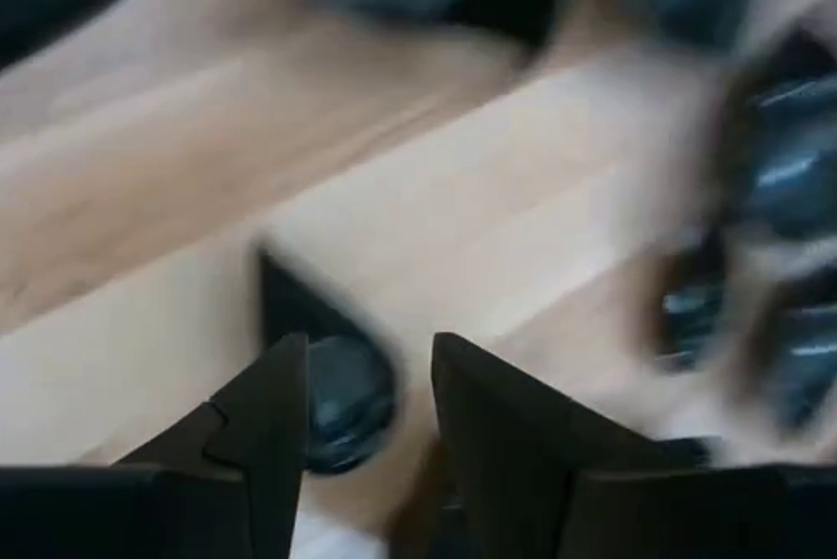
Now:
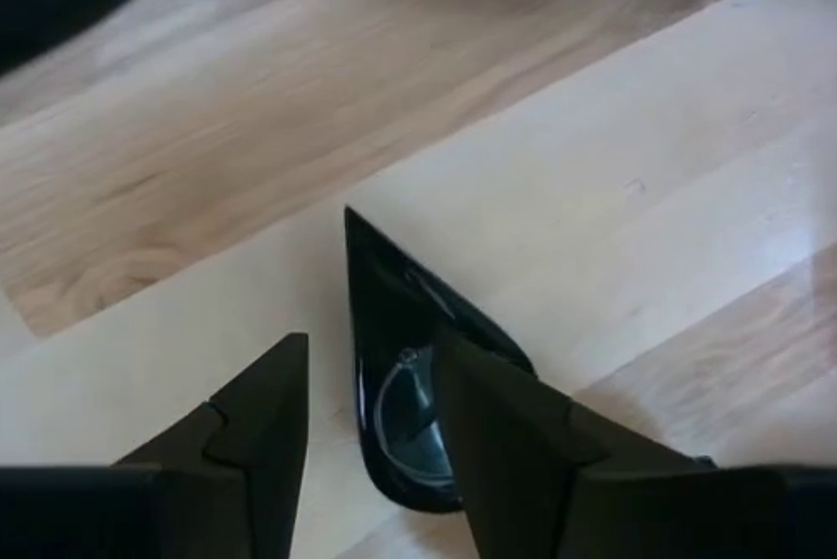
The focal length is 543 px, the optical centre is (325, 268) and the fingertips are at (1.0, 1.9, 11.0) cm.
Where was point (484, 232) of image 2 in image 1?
[364, 250]
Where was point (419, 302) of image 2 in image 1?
[312, 311]
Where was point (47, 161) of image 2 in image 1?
[2, 189]
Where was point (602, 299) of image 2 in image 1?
[457, 300]
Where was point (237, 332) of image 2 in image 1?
[157, 335]
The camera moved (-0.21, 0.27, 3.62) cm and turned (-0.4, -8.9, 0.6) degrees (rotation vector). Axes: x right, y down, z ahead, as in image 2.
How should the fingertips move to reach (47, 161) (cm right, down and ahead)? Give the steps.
Same point in image 1: (2, 189)
Lens distortion: small
Without the rotation = (2, 189) rotated by (0.4, 8.9, -0.6) degrees = (106, 194)
Disparity in x = 106 − 47 = 59 px
Pixels from centre = 106 − 325 = -219 px
Depth = (focal length × move right − pixels from centre × move ahead) ÷ disparity = (543 × (-0.21) − (-219) × 3.62) ÷ 59 = (-114.03 − (-792.78)) ÷ 59 = 678.75 ÷ 59 = 11.5 cm
Right of the camera = (x − centre x) × depth ÷ focal length = (47 − 325) × 11.5 ÷ 543 = -5.9 cm
Down from the camera = (y − centre y) × depth ÷ focal length = (161 − 268) × 11.5 ÷ 543 = -2.3 cm
Offset = (right, down, depth) − fingertips = (-5.9, -2.3, 11.5) − (1.0, 1.9, 11.0) = (-6.9, -4.2, 0.5) cm
Is that point where the fingertips would close? no
